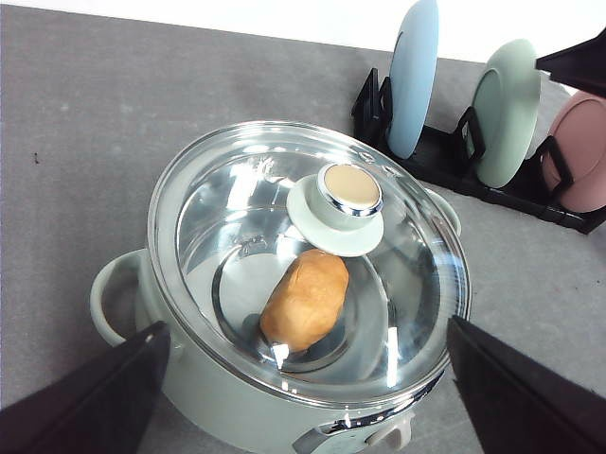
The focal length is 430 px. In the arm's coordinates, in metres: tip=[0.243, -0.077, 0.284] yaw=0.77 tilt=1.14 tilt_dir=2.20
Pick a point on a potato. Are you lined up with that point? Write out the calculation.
Potato: at (304, 299)
Spot straight below the gripper: below the image
Offset right in the image: about 0.040 m
Offset up in the image: about 0.120 m
Image right, in the arm's axes = (cos(yaw), sin(yaw)) = (cos(0.77), sin(0.77)) = (0.718, 0.696)
Image up, in the arm's axes = (-sin(yaw), cos(yaw)) = (-0.696, 0.718)
Move = offset right * image right + offset up * image up = 0.040 * (0.718, 0.696) + 0.120 * (-0.696, 0.718) = (-0.055, 0.114) m
Goal = tip + move = (0.243, -0.077) + (-0.055, 0.114) = (0.188, 0.037) m
Length of the move = sqrt((-0.055)^2 + 0.114^2) = 0.127 m
Lined up (within 0.02 m)? 0.127 >= 0.02, so no
